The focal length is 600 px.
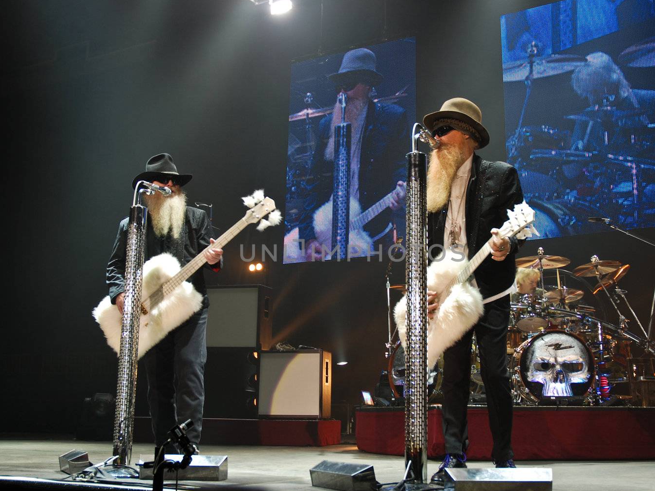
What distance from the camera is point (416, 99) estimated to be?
24.4 feet

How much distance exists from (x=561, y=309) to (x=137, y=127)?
5961 millimetres

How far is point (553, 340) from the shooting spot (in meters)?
5.02

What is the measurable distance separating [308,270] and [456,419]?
549cm

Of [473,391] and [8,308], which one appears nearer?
[473,391]

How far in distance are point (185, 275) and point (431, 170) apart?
134cm

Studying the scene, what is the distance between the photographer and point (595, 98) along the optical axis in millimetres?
6199

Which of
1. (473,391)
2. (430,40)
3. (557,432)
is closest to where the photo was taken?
(557,432)

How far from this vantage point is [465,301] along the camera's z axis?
7.88 feet

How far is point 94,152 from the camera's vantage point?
8.25 m

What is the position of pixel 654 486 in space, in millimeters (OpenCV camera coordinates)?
(1393, 1028, 2508)

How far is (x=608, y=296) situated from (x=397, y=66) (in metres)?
3.57

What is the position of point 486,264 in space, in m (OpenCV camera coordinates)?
(0.69, 0.08, 2.61)

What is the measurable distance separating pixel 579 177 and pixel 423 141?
4147 mm

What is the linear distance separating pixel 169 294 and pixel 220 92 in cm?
586

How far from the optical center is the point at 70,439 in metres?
6.51

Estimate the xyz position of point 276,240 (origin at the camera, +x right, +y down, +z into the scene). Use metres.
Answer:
(-0.67, -0.06, 7.98)

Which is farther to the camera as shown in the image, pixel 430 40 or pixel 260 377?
pixel 430 40

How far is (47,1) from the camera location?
7.66m

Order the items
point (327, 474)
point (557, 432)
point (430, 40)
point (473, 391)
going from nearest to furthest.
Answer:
point (327, 474), point (557, 432), point (473, 391), point (430, 40)

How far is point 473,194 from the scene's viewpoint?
2721 millimetres

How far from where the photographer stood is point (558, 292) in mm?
5877
